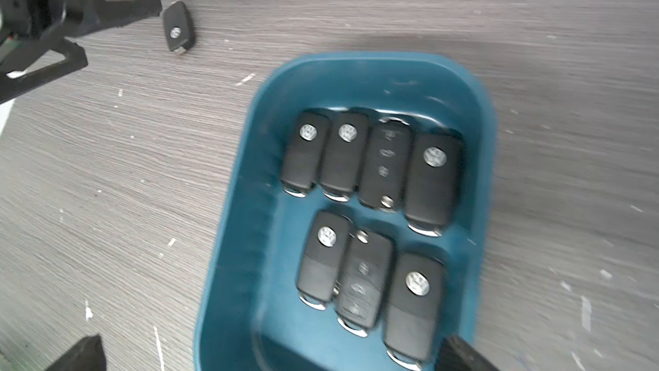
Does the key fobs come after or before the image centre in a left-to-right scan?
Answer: after
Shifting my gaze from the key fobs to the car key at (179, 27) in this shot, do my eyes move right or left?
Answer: left
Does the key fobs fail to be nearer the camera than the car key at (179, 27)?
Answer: no
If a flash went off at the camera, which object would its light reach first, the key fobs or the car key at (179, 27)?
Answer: the key fobs
